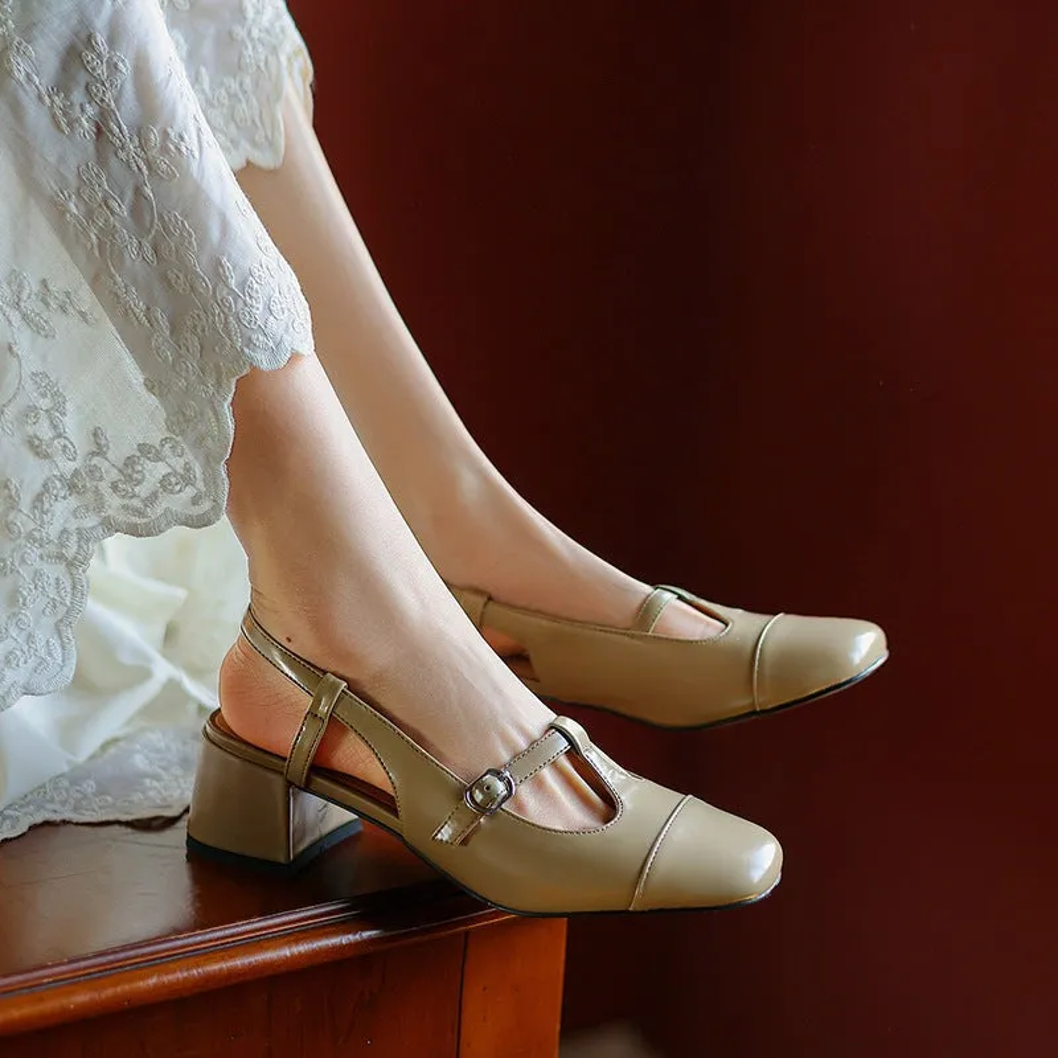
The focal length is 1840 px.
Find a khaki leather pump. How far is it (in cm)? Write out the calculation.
Position in the image: (474, 815)
Endpoints: (200, 763), (775, 874)
Size in pixels = √((775 - 200)² + (874 - 763)²) = 586 px
Physical size ≈ 22.4 cm
Depth = focal length × physical size / size in pixels = 1840 × 22.4 / 586 = 70.3 cm
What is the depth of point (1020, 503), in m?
0.952
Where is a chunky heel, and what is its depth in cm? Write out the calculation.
Position in the image: (259, 816)
Endpoints: (193, 794), (353, 833)
Size in pixels = √((353 - 193)² + (833 - 794)²) = 165 px
Physical size ≈ 6.7 cm
Depth = focal length × physical size / size in pixels = 1840 × 6.7 / 165 = 74.7 cm
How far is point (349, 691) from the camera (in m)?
0.721
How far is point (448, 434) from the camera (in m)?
0.864
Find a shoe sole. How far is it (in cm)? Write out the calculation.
Position in the image: (356, 828)
Endpoints: (187, 839), (758, 902)
Size in pixels = √((758 - 187)² + (902 - 839)²) = 574 px
Physical size ≈ 23.5 cm
Depth = focal length × physical size / size in pixels = 1840 × 23.5 / 574 = 75.3 cm
